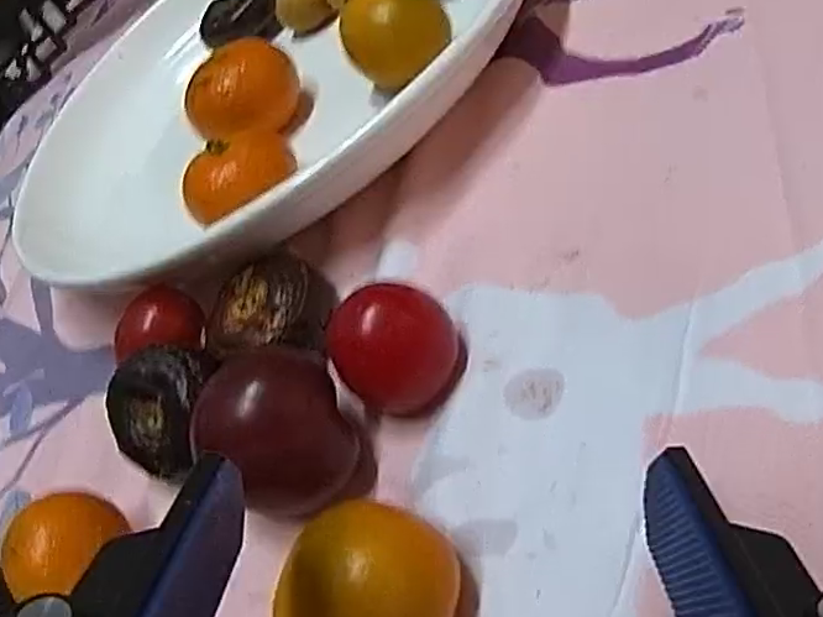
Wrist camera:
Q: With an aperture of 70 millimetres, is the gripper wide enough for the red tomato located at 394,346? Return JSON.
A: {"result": true}
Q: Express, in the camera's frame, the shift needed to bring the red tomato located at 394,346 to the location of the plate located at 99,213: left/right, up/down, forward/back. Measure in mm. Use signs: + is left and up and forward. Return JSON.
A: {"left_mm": 143, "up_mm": 42, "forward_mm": 142}
